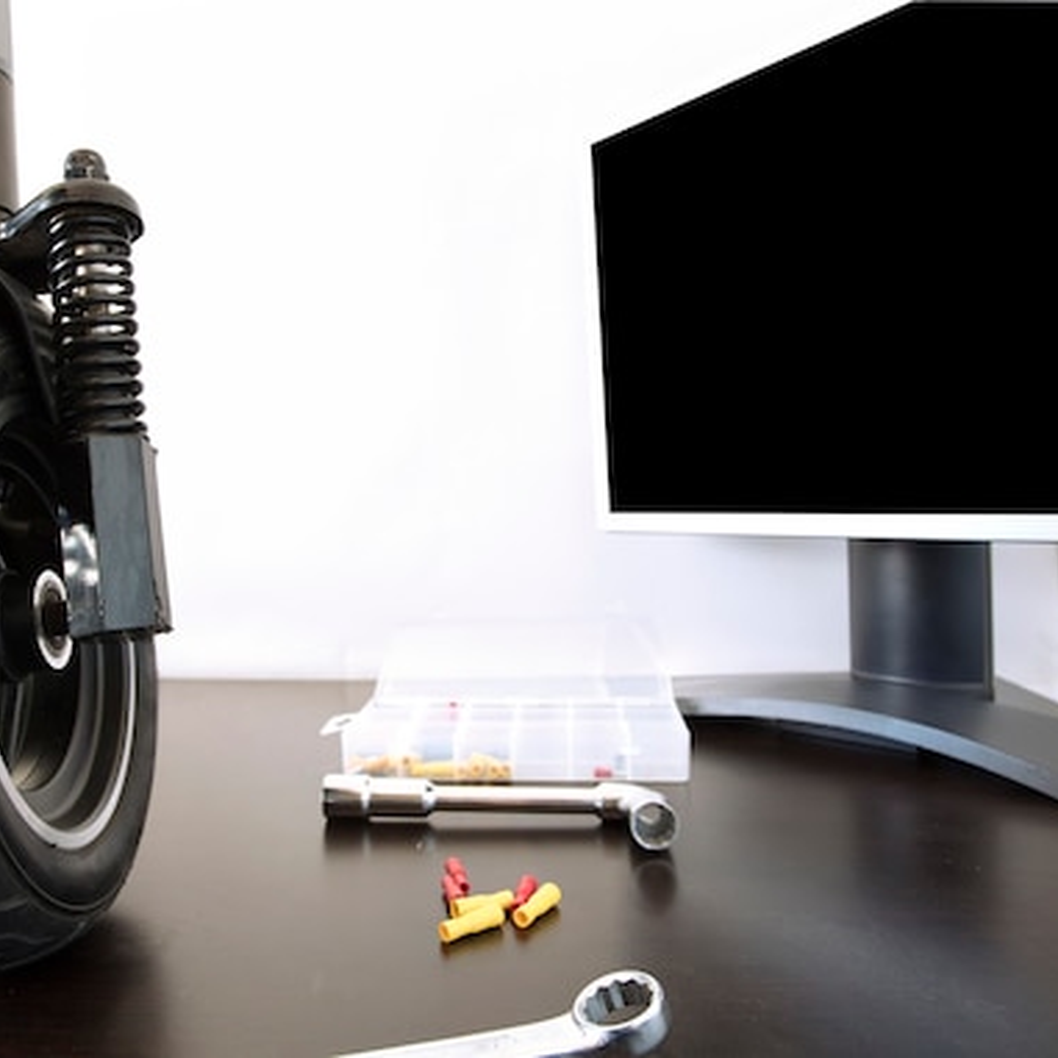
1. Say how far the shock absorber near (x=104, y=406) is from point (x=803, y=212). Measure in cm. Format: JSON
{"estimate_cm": 44.8}
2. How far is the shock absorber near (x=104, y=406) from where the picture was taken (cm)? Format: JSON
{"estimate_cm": 36.1}
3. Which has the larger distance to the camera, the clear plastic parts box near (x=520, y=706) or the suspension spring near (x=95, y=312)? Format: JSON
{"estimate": "clear plastic parts box"}
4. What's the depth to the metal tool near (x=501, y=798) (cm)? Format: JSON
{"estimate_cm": 46.7}
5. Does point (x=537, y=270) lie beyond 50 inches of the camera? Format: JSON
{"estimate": false}
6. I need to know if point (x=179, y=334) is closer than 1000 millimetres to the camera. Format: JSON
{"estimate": true}
